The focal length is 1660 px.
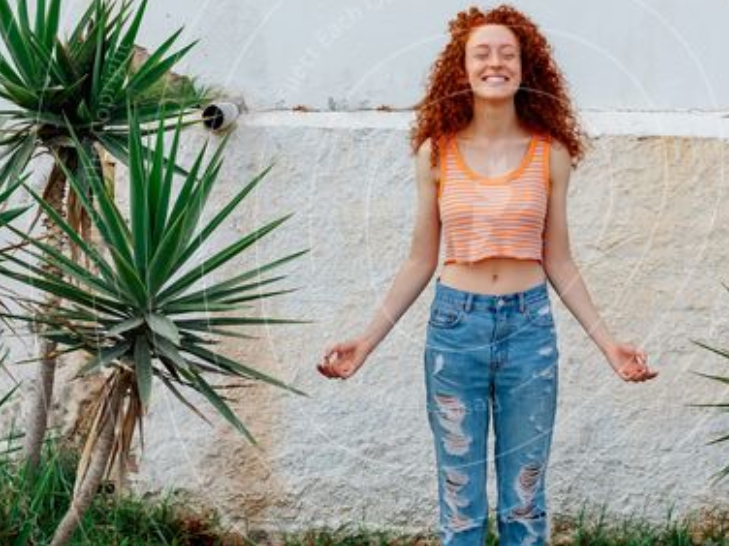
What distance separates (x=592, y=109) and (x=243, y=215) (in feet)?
4.49

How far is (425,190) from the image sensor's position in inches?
171

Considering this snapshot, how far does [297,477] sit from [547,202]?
5.98 feet

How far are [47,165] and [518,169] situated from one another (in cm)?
245

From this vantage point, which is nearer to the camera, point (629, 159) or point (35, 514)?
point (35, 514)

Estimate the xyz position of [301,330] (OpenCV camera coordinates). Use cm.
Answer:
(-21, 20, 571)

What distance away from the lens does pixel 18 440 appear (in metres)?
5.93

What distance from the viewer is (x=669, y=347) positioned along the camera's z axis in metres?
5.61

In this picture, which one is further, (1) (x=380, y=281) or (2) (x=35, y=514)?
(1) (x=380, y=281)

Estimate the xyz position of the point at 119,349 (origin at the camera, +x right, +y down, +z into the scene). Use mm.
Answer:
(-603, 189, 4159)

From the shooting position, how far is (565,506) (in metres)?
5.63

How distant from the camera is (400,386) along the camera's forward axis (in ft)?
18.7

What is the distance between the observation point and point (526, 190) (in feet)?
13.8

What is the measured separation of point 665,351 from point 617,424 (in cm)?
30

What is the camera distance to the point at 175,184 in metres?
5.80

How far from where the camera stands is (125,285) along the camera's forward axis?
4.13 m

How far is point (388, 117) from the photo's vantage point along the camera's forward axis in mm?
5906

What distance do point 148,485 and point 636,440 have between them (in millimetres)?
1676

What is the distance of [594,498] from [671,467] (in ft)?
0.93

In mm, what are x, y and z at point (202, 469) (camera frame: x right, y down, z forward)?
(-550, 672, 5732)

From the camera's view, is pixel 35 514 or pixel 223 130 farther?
pixel 223 130
